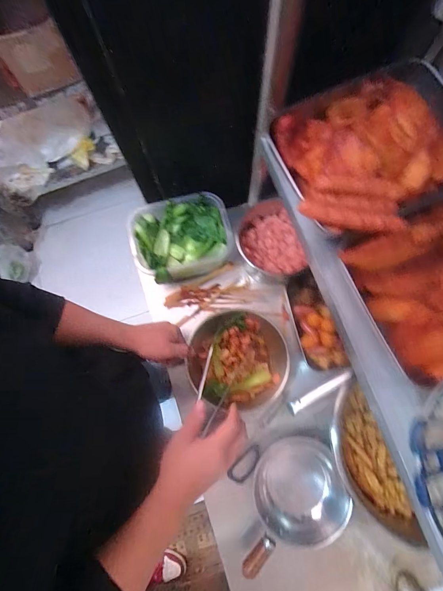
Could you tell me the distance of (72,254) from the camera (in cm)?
165.5

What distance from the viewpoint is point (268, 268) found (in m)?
0.611

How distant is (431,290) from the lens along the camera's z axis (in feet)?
1.165

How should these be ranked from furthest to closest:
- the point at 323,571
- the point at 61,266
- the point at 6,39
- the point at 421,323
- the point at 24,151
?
1. the point at 61,266
2. the point at 24,151
3. the point at 6,39
4. the point at 323,571
5. the point at 421,323

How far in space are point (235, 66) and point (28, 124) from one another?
4.066 feet

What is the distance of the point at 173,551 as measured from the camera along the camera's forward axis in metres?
1.193

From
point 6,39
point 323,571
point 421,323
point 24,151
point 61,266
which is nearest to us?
point 421,323

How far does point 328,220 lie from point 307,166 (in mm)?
93

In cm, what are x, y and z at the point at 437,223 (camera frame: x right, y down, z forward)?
(25.6, -8.6, 36.6)

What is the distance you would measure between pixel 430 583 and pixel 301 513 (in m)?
0.254

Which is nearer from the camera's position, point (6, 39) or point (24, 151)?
point (6, 39)

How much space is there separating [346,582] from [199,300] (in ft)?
1.840

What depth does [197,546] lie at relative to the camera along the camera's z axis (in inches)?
47.21

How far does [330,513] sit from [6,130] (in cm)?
165.6

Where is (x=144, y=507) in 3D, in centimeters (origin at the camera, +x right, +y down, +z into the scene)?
(-9.4, 25.8, 37.6)

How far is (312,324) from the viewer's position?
0.588 m

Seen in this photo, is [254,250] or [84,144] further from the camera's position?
[84,144]

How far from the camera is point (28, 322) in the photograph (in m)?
0.437

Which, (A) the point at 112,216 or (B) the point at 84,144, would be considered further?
(A) the point at 112,216

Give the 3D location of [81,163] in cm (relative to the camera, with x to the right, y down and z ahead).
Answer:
(-61.7, -58.2, 136.1)

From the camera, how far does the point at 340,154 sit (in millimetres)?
394

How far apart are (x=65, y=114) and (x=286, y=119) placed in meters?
1.196

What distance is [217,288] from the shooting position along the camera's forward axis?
65.1cm
